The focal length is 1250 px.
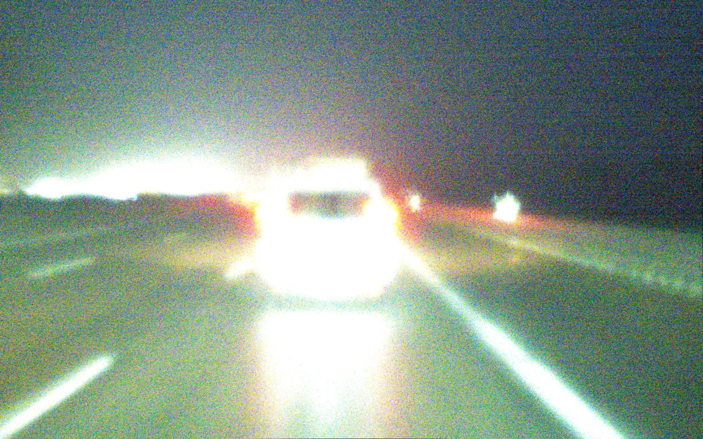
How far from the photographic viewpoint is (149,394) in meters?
9.79

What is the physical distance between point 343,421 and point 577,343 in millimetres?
5143

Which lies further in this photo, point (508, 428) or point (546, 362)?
point (546, 362)

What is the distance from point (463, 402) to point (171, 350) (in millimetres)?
3772

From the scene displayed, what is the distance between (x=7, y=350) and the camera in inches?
493

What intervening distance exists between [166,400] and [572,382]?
133 inches

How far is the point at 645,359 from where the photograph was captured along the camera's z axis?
485 inches

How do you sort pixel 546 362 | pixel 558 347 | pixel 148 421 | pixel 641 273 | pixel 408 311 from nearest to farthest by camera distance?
pixel 148 421
pixel 546 362
pixel 558 347
pixel 408 311
pixel 641 273

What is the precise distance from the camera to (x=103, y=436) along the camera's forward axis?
26.5 ft

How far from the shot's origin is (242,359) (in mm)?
11837

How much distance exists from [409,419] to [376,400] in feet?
2.59

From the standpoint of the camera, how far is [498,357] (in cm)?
1230

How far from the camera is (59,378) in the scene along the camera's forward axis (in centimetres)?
1045

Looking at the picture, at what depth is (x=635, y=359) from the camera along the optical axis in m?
12.6

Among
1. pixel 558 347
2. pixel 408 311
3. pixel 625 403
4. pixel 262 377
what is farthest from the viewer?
pixel 408 311

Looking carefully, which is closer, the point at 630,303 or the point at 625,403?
the point at 625,403

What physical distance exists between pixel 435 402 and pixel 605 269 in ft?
54.1

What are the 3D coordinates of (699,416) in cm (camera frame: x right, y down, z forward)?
(251, 143, 898)

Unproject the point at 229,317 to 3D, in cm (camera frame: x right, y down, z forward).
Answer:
(-149, 126, 1561)

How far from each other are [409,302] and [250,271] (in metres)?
2.01

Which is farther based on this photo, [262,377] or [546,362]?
[546,362]

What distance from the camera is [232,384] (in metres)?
10.4

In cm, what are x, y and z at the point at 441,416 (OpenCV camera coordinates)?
(66, 145, 904)
